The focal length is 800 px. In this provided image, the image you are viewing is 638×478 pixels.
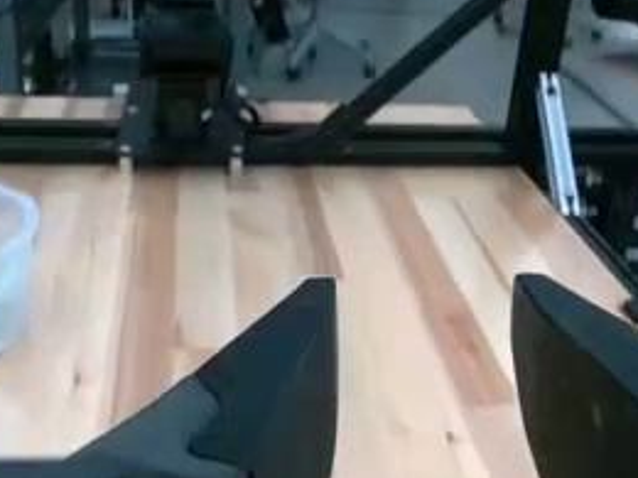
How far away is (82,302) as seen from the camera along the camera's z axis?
58.6 cm

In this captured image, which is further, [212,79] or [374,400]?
[212,79]

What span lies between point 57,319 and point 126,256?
3.80 inches

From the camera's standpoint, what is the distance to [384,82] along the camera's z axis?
80.9cm

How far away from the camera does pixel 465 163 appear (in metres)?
0.861

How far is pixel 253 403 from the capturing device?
70mm

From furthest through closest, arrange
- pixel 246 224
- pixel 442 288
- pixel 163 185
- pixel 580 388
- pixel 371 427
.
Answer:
pixel 163 185, pixel 246 224, pixel 442 288, pixel 371 427, pixel 580 388

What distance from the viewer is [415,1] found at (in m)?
4.327

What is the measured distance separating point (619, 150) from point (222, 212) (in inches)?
18.19

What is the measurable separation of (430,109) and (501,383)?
0.538 metres

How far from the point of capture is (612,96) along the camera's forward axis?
3.791m

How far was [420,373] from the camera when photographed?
1.784ft

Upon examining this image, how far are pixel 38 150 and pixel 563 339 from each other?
0.762 meters

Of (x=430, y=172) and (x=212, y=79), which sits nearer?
(x=212, y=79)

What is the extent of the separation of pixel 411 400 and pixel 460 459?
0.184ft

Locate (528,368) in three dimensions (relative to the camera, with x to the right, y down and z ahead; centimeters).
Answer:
(2.6, 1.6, 9.9)

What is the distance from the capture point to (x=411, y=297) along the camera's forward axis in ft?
2.046

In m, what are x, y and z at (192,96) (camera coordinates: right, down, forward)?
(-0.123, -0.140, 0.776)

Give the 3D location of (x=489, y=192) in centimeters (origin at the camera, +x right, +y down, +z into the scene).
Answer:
(17.6, -4.8, 80.9)

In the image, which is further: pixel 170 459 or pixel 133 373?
pixel 133 373

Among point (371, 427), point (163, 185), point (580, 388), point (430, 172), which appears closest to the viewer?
point (580, 388)

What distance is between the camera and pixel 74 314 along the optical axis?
573 mm

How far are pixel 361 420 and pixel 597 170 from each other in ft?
1.713
